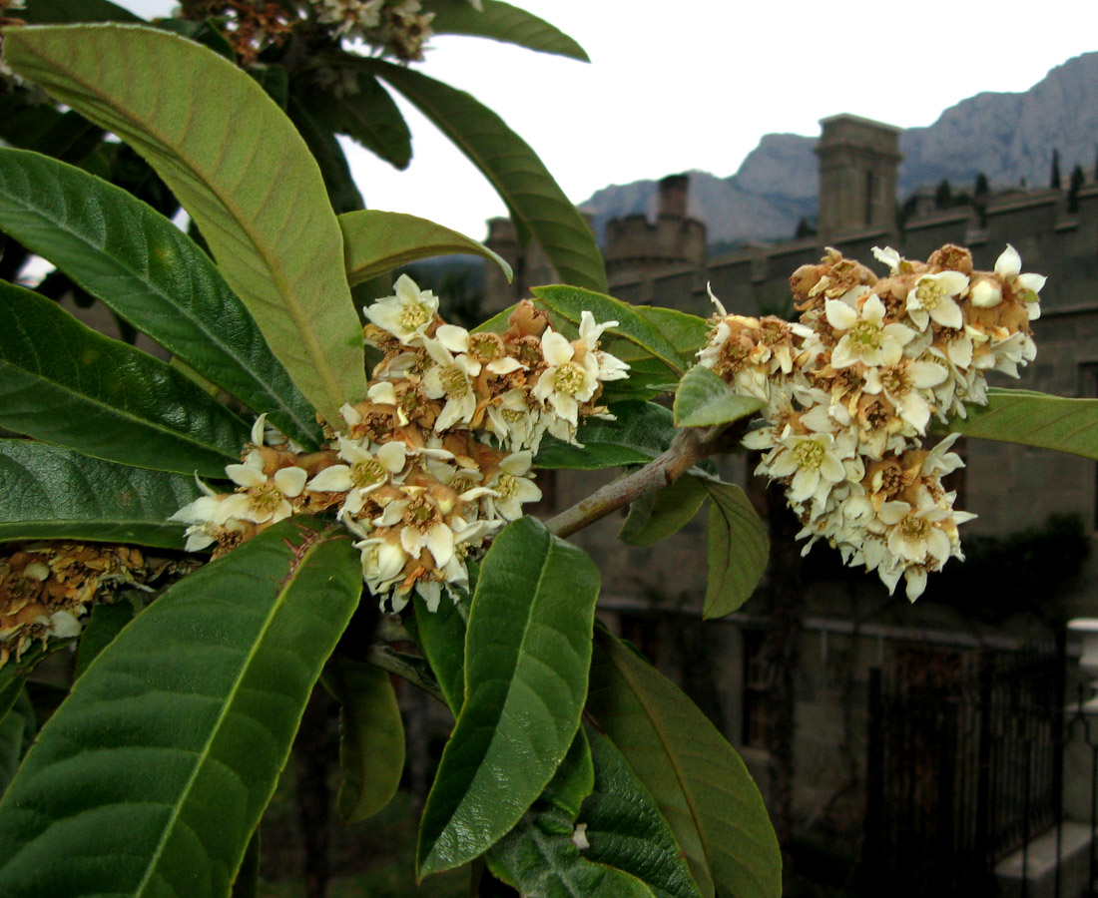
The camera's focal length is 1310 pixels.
Does the flower cluster at pixel (423, 444) measure less than 140 millimeters from side to side? Reply YES or NO.
=> YES
What does the flower cluster at pixel (423, 444) measure lengthwise, in millimeters?
=> Lengthwise, the flower cluster at pixel (423, 444) comes in at around 104 millimeters.
So how long's the white flower at pixel (359, 472), in millimeters?
=> At full length, the white flower at pixel (359, 472) measures close to 21 millimeters.
Depth of the green leaf at pixel (513, 691) from the viewer, in millimeters?
=> The green leaf at pixel (513, 691) lies at roughly 257 millimeters from the camera.
